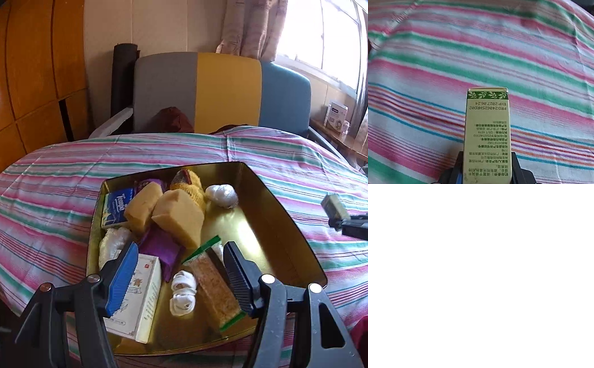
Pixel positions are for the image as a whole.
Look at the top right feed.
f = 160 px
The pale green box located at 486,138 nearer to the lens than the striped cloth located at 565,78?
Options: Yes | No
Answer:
Yes
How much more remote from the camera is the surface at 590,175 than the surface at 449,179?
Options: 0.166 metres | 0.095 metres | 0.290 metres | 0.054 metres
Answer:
0.054 metres
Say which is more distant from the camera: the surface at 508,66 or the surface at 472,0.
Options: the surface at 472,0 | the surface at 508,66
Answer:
the surface at 472,0
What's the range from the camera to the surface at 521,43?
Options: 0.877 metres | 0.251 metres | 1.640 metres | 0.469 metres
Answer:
0.251 metres
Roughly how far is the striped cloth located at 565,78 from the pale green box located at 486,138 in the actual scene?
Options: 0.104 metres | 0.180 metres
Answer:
0.180 metres
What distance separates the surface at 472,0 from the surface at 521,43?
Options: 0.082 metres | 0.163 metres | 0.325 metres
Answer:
0.163 metres
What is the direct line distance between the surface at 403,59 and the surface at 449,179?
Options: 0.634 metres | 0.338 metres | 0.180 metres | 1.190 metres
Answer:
0.180 metres
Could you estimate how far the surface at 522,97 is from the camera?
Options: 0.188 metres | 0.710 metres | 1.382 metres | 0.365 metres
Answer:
0.188 metres
